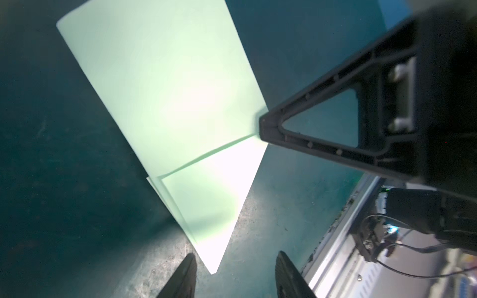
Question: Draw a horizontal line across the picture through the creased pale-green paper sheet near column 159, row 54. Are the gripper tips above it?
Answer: No.

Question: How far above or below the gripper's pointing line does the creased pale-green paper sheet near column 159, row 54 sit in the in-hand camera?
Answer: You need 9.4 centimetres up.

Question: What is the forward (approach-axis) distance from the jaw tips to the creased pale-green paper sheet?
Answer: Approximately 6.0 centimetres.

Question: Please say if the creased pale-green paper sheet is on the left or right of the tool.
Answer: The answer is left.

